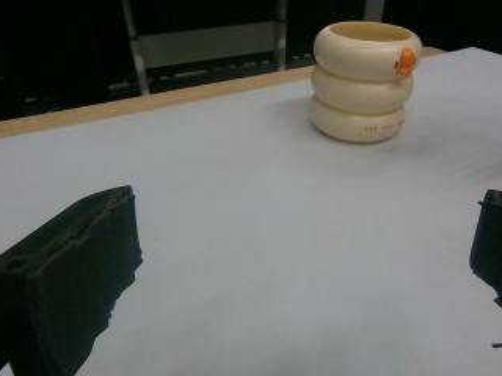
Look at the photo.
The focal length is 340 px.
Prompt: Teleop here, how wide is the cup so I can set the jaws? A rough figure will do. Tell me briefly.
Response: Around 95 millimetres across.

